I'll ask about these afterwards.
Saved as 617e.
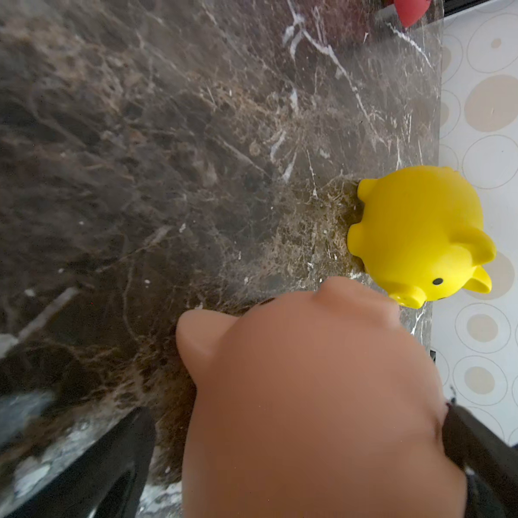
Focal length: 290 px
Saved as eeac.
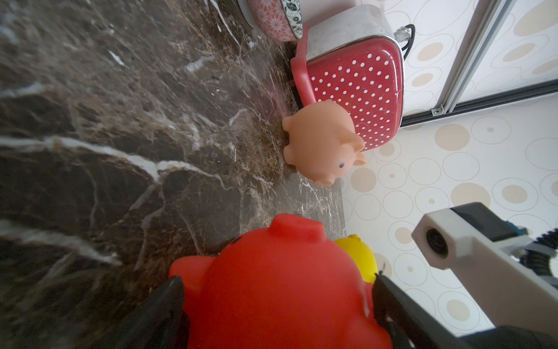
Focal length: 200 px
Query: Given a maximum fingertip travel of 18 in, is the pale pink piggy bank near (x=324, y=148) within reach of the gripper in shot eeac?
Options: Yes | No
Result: Yes
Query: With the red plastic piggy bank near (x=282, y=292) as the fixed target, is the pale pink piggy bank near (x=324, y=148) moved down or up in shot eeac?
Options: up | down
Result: down
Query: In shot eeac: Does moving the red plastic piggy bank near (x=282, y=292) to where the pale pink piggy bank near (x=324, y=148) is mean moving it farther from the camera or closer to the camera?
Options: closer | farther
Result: farther
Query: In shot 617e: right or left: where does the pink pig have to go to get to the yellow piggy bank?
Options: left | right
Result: right
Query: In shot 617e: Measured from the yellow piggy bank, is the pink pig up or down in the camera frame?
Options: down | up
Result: down
